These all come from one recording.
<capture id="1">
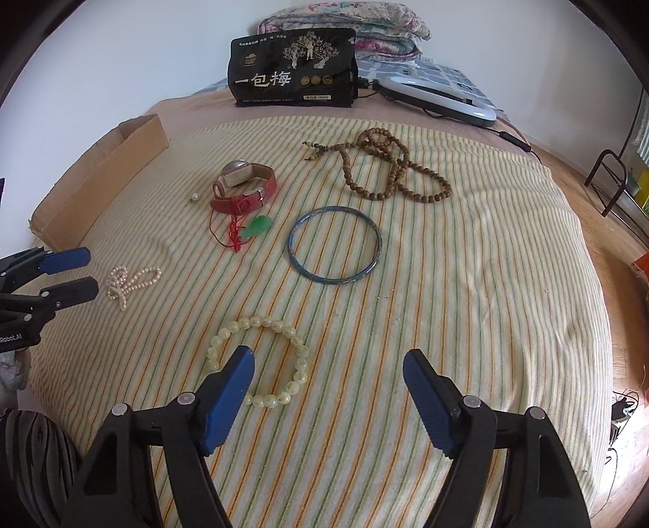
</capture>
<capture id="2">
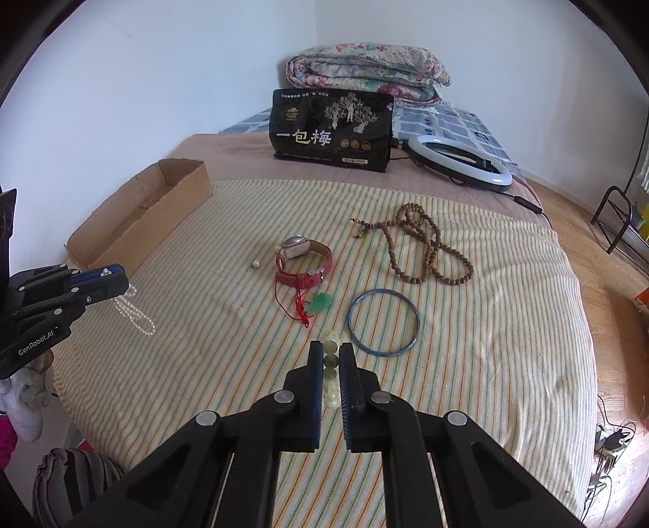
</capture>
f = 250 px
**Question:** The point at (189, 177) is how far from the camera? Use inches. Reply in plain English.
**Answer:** 12.5 inches from the camera.

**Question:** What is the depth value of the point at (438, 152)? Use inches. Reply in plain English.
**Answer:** Depth: 18.7 inches.

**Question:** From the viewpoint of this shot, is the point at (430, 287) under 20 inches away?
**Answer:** yes

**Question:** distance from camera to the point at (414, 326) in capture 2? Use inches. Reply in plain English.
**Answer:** Depth: 8.9 inches.

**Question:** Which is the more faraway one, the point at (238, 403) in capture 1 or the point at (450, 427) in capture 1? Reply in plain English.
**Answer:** It would be the point at (238, 403) in capture 1.

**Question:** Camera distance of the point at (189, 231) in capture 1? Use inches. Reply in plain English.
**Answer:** Around 7.8 inches.

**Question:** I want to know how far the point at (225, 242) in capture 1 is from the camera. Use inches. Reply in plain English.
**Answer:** 7.4 inches.

